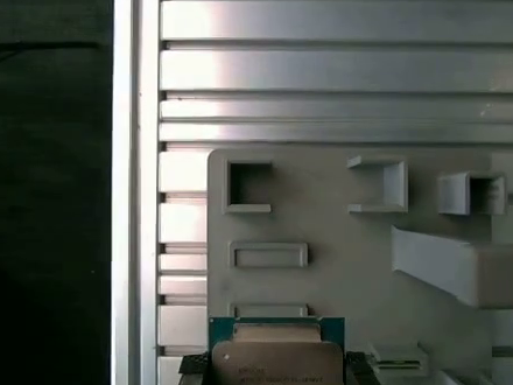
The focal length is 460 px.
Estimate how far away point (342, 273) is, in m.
0.352
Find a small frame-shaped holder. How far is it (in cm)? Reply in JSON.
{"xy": [468, 193], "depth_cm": 31.4}
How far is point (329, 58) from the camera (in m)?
0.362
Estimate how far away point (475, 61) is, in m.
0.361
